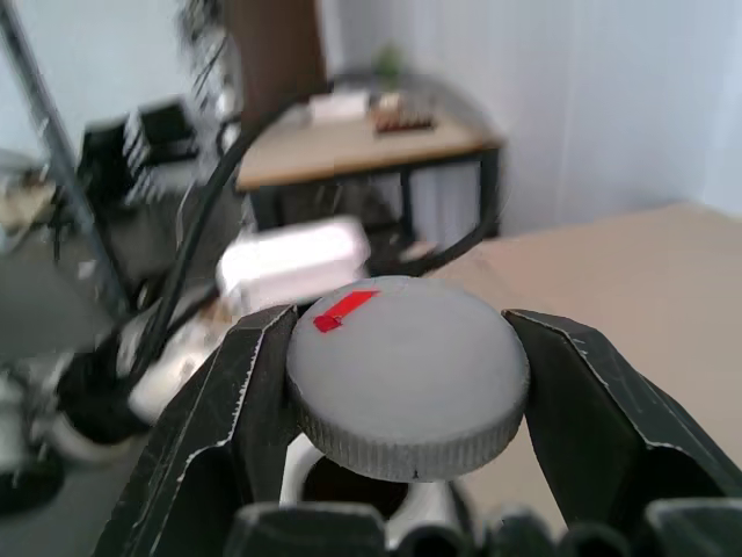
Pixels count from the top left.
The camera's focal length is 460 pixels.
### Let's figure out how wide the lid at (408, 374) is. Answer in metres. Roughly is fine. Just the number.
0.04

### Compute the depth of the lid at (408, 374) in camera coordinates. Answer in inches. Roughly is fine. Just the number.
3

